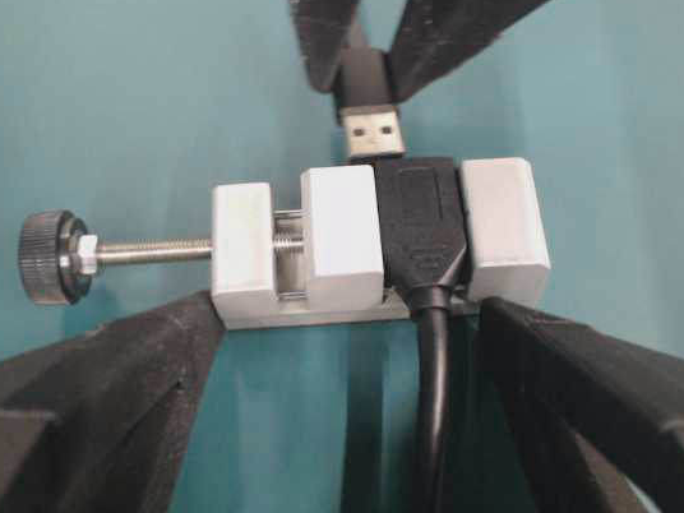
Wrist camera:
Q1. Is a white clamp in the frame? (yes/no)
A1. Yes

